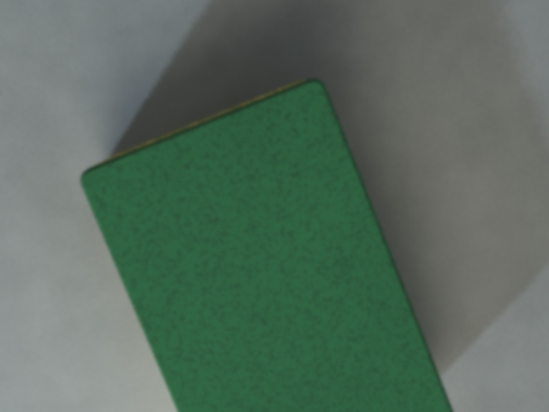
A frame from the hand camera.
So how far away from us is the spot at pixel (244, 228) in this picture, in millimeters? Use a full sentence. The spot at pixel (244, 228) appears at a camera distance of 208 mm.
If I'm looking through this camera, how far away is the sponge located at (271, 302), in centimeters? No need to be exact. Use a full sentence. In this image, the depth of the sponge located at (271, 302) is roughly 21 cm.
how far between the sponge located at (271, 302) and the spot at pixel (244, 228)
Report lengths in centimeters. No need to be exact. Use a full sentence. A straight line from the sponge located at (271, 302) to the spot at pixel (244, 228) would be 2 cm long.
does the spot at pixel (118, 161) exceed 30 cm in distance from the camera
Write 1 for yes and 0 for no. 0
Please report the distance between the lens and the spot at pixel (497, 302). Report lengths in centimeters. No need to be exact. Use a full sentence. The range from the camera to the spot at pixel (497, 302) is 25 cm.
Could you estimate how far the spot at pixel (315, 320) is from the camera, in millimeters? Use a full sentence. From the viewpoint of this photo, the spot at pixel (315, 320) is 213 mm away.
